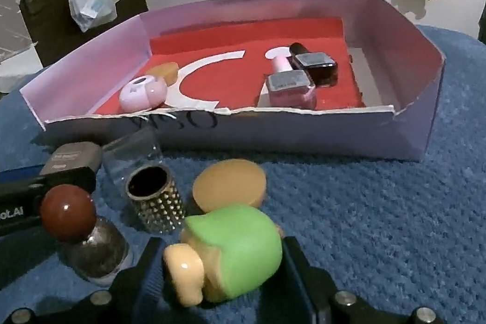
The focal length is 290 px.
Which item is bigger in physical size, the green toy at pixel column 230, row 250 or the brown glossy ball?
The green toy
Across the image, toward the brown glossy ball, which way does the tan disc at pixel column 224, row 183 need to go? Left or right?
Left
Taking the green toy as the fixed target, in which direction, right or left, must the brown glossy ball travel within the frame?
Right
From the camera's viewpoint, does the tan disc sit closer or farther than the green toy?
Farther
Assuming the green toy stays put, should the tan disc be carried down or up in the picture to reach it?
Down
